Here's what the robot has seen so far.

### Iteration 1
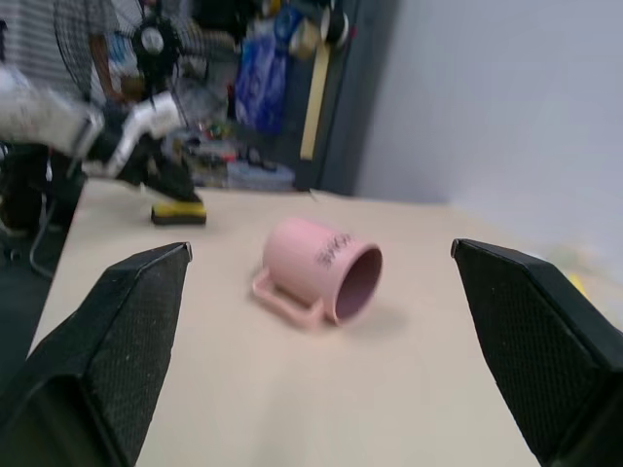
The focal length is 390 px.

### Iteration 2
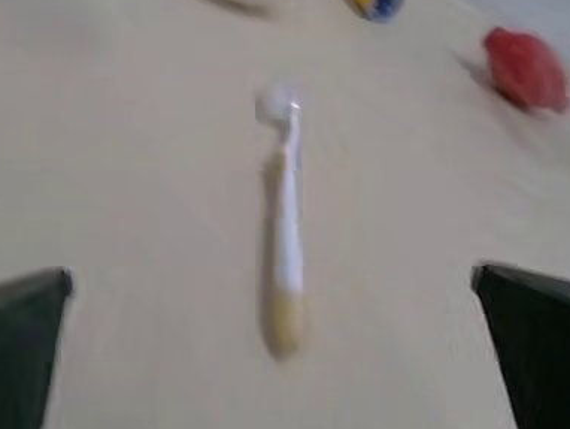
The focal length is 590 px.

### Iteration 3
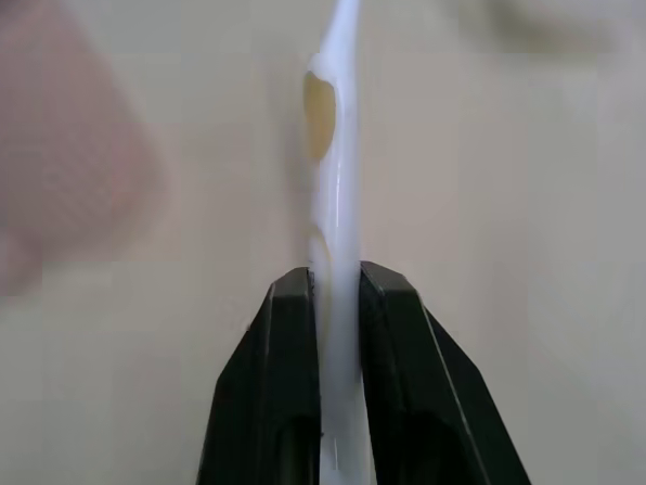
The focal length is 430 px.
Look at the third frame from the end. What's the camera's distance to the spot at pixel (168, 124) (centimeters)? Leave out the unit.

43.8

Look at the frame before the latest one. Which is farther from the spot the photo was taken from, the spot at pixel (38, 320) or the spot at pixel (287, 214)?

spot at pixel (287, 214)

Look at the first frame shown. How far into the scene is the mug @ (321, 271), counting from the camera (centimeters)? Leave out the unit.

31.7

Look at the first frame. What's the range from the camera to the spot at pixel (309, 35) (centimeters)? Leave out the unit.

102.9

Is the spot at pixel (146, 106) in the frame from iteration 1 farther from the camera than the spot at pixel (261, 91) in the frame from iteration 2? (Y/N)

Y.

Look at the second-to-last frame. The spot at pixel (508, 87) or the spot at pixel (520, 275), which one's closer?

spot at pixel (520, 275)

